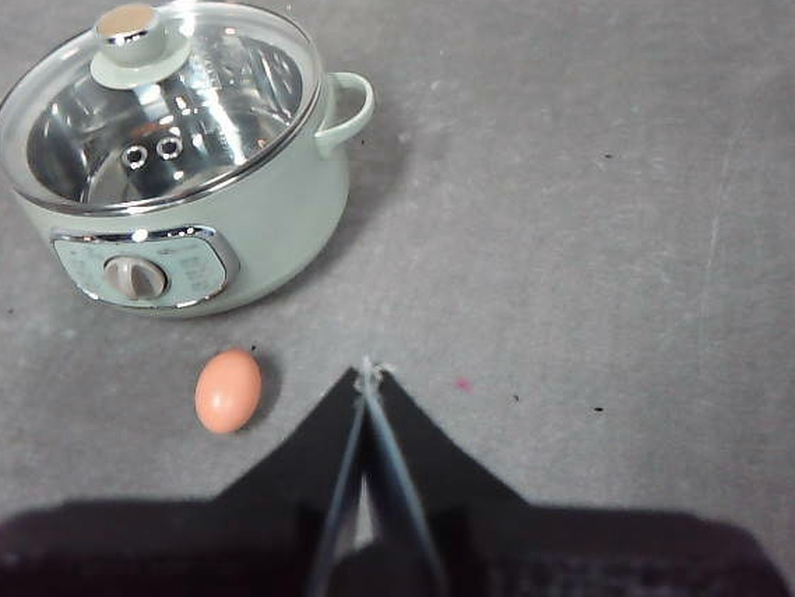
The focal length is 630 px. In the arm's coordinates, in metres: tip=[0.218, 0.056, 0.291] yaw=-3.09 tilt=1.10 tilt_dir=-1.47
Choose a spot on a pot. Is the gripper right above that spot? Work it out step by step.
Pot: at (217, 228)
Where the gripper would land: below the image
Error right in the image ≈ -0.115 m
Error up in the image ≈ 0.214 m
Image right, in the arm's axes = (cos(yaw), sin(yaw)) = (cos(-3.09), sin(-3.09)) = (-0.999, -0.052)
Image up, in the arm's axes = (-sin(yaw), cos(yaw)) = (0.052, -0.999)
Move = error right * image right + error up * image up = -0.115 * (-0.999, -0.052) + 0.214 * (0.052, -0.999) = (0.126, -0.208) m
Target = tip + move = (0.218, 0.056) + (0.126, -0.208) = (0.344, -0.152) m
Distance to move = sqrt(0.126^2 + (-0.208)^2) = 0.243 m
Lined up (within 0.02 m)? 0.243 >= 0.02, so no
